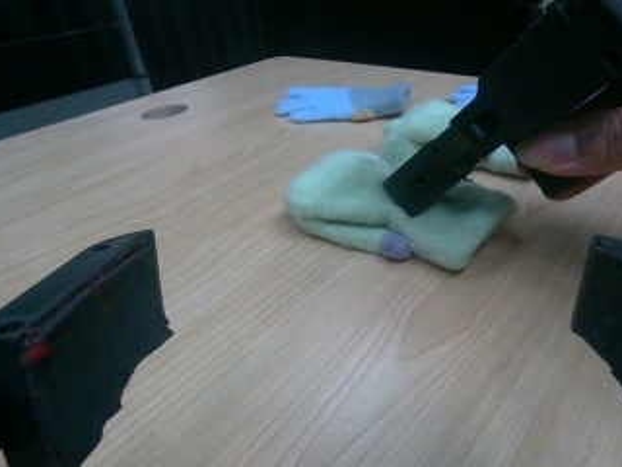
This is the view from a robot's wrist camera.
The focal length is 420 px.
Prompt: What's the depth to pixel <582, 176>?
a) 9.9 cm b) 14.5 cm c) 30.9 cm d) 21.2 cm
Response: b

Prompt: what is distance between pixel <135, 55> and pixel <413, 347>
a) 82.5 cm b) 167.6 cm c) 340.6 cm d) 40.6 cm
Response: b

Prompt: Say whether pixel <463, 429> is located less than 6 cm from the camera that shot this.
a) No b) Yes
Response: a

